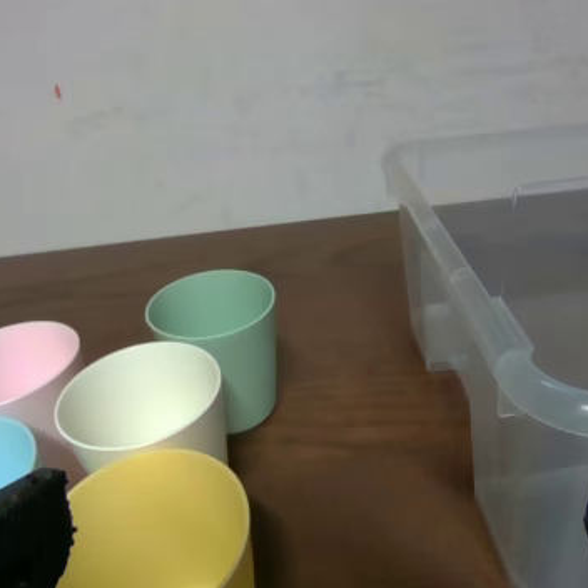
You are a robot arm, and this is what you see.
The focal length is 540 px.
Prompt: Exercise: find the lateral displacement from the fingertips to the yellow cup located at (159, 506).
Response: Laterally, the yellow cup located at (159, 506) lies away from the gripper tips by 0.066 m to the left.

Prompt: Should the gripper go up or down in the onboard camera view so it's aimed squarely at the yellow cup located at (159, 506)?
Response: Aiming the end effector at the yellow cup located at (159, 506) requires, in the camera image, a move down.

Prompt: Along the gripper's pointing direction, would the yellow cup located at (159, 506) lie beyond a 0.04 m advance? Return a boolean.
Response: True

